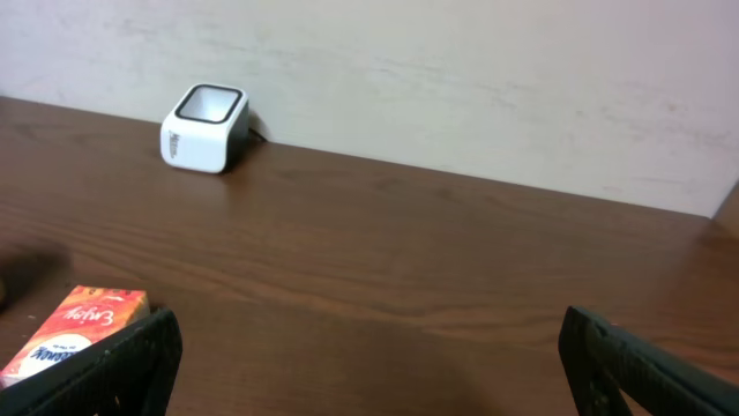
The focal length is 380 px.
Operator: You're trying to reach the orange carton at x=96, y=311. Move left or right?
Robot: Confirmed: left.
Operator: How far forward of the tool tip is the orange carton at x=96, y=311, along the tool axis? (Unit: centimeters)
Robot: Looks like 12.4 cm.
